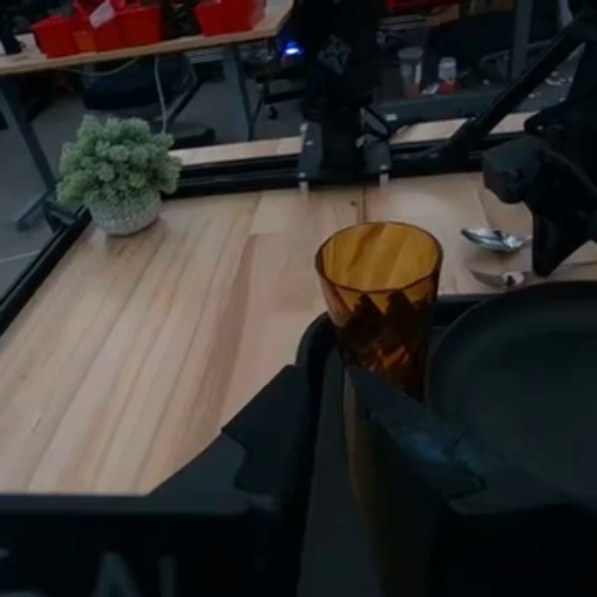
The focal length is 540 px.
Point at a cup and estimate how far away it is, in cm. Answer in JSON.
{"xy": [382, 256], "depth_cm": 41.9}
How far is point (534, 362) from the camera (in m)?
0.419
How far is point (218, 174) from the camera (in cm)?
80.4
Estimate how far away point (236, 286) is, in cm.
59.4
